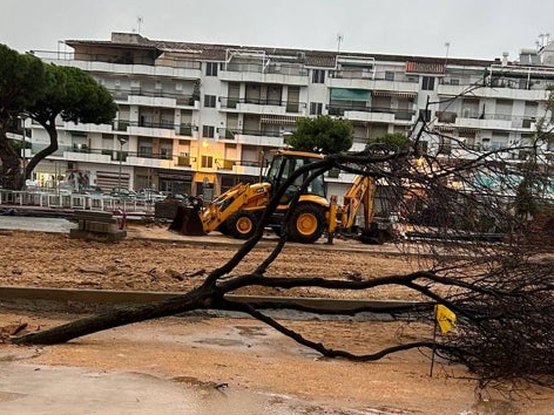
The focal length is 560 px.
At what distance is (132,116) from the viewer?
50.2 meters

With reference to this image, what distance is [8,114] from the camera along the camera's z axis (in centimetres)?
2728

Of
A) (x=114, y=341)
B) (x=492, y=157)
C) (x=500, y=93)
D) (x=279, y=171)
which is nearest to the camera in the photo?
(x=492, y=157)

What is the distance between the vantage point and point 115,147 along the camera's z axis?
5055cm

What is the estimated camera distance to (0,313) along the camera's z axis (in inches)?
315

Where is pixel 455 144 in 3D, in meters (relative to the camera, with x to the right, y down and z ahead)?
(1.89, -0.66, 5.90)

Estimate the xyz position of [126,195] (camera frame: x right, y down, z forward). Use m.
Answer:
(-10.14, -0.83, 37.67)

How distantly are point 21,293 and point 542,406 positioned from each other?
7.00 m

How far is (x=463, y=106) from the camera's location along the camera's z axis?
162 ft

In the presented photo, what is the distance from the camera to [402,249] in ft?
24.3

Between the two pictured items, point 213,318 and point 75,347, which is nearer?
point 75,347

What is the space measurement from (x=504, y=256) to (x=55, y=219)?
18.4 meters

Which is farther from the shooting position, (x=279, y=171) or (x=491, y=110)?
(x=491, y=110)

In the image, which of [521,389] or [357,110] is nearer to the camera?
[521,389]

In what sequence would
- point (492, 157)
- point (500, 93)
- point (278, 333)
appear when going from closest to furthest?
point (492, 157) < point (278, 333) < point (500, 93)

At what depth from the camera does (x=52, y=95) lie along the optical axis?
27921mm

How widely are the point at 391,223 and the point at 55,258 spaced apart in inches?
306

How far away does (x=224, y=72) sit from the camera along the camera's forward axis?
4914cm

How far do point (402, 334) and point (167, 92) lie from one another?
45.7 meters

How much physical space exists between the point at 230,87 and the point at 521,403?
46.5 meters

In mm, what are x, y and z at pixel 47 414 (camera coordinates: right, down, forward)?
(-1719, 1553, 4204)

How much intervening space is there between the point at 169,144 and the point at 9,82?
25694mm

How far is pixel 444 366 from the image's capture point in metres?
6.97
